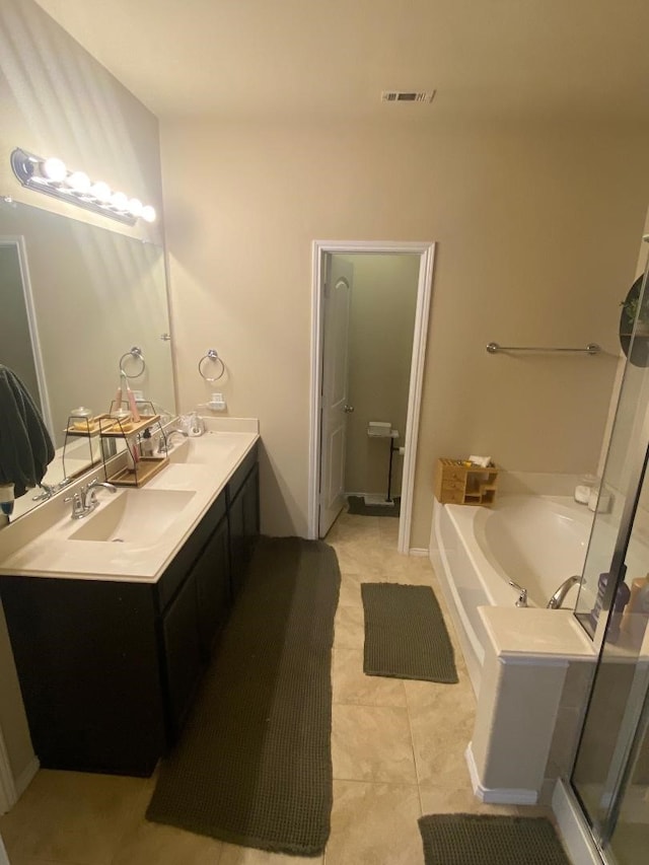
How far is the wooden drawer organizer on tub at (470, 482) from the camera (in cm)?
276.5
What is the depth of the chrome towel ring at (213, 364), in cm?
284.8
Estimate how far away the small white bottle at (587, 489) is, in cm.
280.9
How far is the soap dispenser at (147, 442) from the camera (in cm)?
235.2
